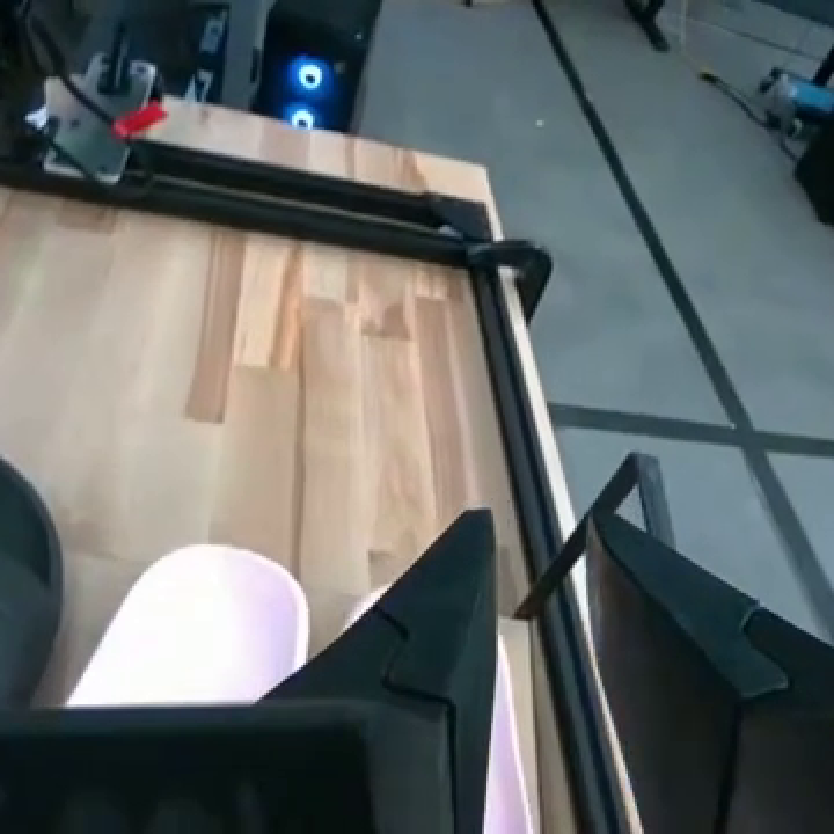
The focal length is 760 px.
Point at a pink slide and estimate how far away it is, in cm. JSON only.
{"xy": [193, 638], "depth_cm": 29.6}
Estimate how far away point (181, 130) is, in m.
0.647
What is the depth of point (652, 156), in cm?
307.5
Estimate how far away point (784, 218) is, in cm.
305.9
